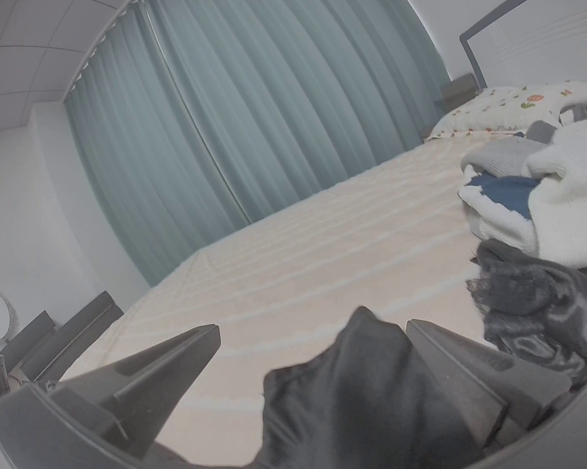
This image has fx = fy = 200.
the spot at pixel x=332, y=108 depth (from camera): 1118 millimeters
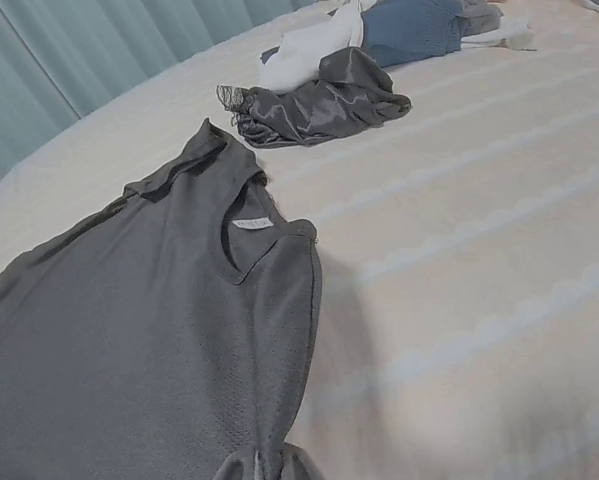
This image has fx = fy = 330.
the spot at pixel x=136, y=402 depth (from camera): 184 millimeters
